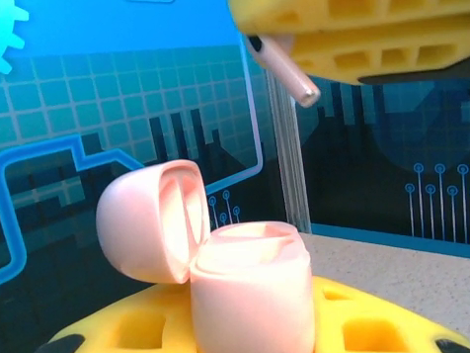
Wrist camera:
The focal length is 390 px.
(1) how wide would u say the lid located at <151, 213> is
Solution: 2.3 cm
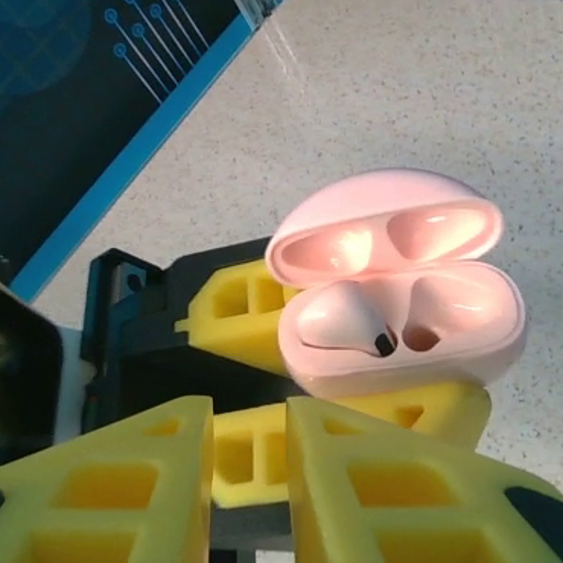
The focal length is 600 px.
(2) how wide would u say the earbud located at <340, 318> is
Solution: 1.6 cm
